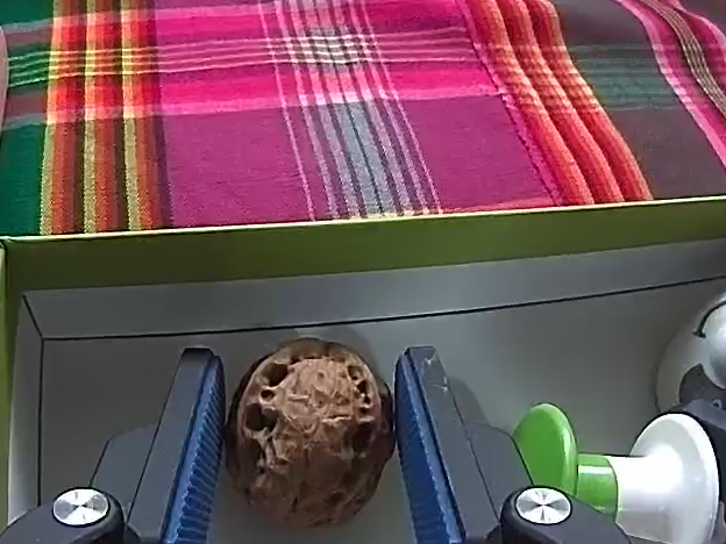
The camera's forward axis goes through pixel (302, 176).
Determine the vector, in centimeters, from the camera's origin to the green-and-white knob, with components along x forward, y right, z down. (10.5, 5.4, 4.9)
Give three numbers, x, y, z, in centimeters: the position of the brown walnut relative to the camera, with axes x forward, y right, z down. (10.3, 0.0, 3.7)
